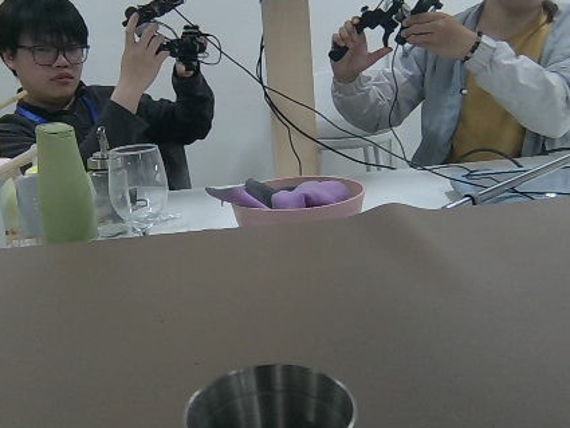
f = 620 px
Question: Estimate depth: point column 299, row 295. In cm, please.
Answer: 53.4 cm.

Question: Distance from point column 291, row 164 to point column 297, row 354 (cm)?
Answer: 89.1 cm.

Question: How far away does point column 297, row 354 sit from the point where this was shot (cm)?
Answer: 43.8 cm.

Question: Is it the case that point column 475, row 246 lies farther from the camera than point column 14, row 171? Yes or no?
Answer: No.

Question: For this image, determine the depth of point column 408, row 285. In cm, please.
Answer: 54.1 cm.

